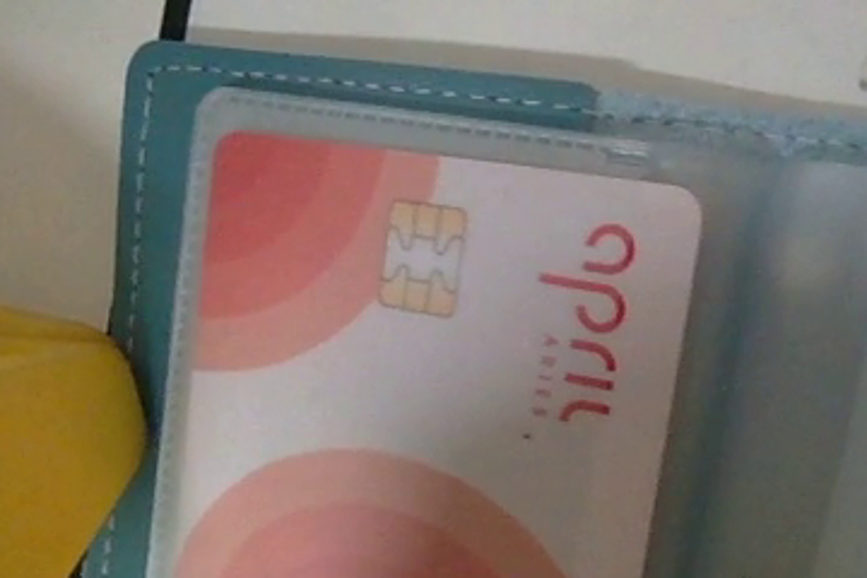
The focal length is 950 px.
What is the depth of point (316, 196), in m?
0.101
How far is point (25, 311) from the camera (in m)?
0.118
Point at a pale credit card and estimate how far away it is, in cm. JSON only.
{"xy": [451, 444], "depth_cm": 9.9}
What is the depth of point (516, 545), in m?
0.098
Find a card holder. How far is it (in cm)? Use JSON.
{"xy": [157, 225], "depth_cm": 11.7}
